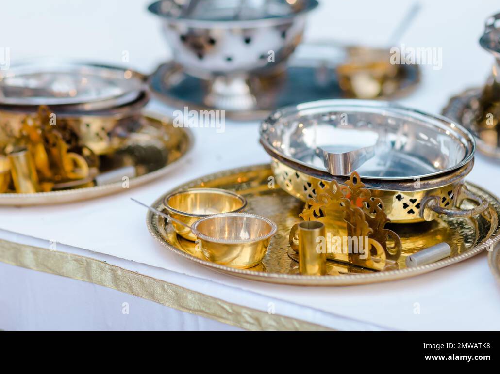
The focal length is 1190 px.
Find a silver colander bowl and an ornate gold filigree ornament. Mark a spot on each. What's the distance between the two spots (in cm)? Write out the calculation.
Silver colander bowl: at (234, 30), depth ~ 124.2 cm
Ornate gold filigree ornament: at (353, 225), depth ~ 93.3 cm
Offset in the image plane ~ 20.3 cm
Depth offset = 124.2 - 93.3 = 30.9 cm
Distance = sqrt(offset in the image plane**2 + depth offset**2) = sqrt(20.3**2 + 30.9**2) = 37.0 cm
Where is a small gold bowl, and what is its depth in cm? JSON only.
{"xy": [234, 239], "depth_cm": 96.0}
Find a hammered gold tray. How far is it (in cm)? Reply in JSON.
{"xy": [341, 272], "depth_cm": 91.6}
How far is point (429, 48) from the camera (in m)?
1.49
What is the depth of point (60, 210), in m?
1.06
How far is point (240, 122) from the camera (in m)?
1.28
